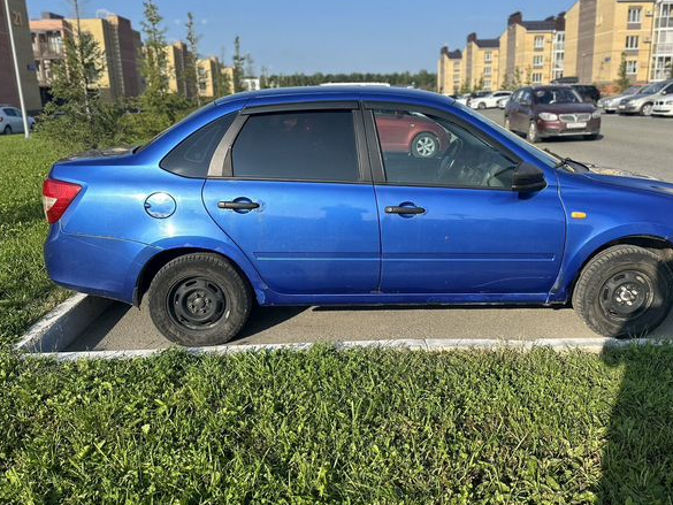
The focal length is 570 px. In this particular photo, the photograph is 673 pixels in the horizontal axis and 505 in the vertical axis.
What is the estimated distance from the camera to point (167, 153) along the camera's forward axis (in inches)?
151

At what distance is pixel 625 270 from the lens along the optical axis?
377 centimetres

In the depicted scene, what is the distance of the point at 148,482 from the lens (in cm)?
251

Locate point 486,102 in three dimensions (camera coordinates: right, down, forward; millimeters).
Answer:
(13078, -13074, 49121)

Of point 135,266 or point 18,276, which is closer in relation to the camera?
point 135,266

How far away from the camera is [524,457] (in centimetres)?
255

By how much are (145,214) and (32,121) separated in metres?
27.5

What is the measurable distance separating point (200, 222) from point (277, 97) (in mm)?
1017

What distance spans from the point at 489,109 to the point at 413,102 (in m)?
46.5

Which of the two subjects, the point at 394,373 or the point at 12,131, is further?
the point at 12,131

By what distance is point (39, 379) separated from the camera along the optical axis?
3.29 metres

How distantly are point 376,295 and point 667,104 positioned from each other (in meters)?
27.7

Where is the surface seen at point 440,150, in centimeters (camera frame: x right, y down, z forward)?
(71, -71, 389)

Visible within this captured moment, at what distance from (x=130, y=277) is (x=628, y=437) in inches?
121

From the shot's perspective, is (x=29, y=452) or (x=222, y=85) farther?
(x=222, y=85)

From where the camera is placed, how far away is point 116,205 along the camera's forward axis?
3757 mm

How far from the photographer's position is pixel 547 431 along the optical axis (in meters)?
2.70

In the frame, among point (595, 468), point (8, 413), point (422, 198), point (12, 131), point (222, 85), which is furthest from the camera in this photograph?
point (222, 85)

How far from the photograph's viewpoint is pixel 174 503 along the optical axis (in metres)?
2.34

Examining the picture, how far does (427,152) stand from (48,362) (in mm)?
2734

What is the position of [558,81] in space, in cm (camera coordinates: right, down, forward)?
(2166, -1672, 5447)

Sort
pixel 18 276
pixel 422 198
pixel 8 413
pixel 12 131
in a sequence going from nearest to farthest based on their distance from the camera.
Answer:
1. pixel 8 413
2. pixel 422 198
3. pixel 18 276
4. pixel 12 131

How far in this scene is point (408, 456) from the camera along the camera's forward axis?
2.58 m
